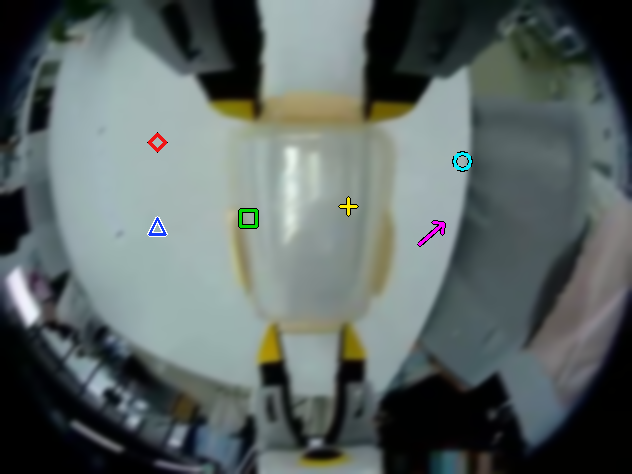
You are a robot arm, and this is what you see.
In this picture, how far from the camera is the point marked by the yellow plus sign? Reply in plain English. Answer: From the lens, the point marked by the yellow plus sign is about 18.8 centimeters away.
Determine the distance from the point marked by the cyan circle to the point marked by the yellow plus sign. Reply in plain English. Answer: The vector from the point marked by the cyan circle to the point marked by the yellow plus sign has a length of 17.1 centimeters.
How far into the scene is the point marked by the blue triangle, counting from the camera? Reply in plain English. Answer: The depth of the point marked by the blue triangle is 26.4 centimeters.
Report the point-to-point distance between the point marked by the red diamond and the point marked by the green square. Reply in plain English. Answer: A string stretched from the point marked by the red diamond to the point marked by the green square would measure 19.4 centimeters.
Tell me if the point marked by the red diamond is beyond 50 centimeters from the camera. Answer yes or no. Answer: no
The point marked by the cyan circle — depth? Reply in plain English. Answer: The scene depth at the point marked by the cyan circle is 20.9 centimeters.
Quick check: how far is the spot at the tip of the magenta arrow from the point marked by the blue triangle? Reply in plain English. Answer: Going straight from the spot at the tip of the magenta arrow to the point marked by the blue triangle covers 42.3 centimeters.
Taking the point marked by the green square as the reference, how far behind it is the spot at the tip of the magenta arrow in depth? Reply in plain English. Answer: The distance from the camera to the spot at the tip of the magenta arrow exceeds that to the point marked by the green square by 4.9 centimeters.
